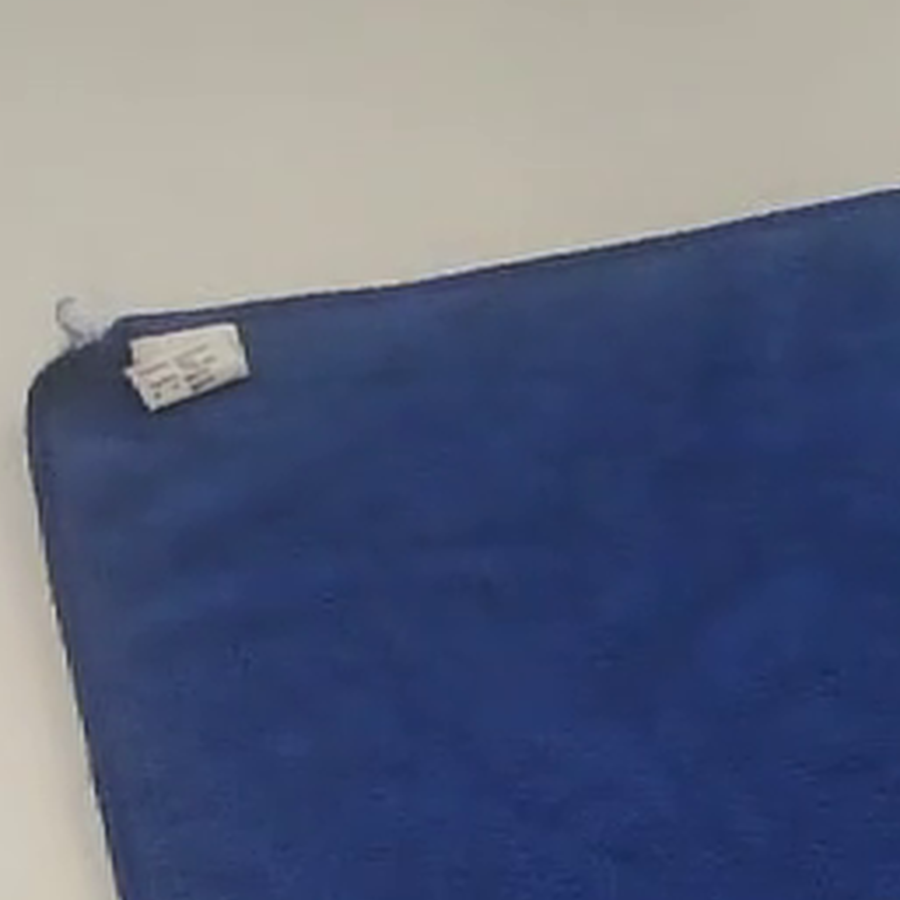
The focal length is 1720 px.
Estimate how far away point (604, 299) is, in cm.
44.5
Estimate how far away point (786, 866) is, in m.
0.371
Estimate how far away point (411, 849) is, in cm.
36.8
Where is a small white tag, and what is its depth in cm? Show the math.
Pixel: (176, 365)
Opposite edges: (127, 376), (245, 357)
Apparent span = sqrt((245 - 127)**2 + (376 - 357)**2) = 120 px
Real span ~ 2.9 cm
Distance = focal length * real span / apparent span = 1720 * 2.9 / 120 = 41.6 cm
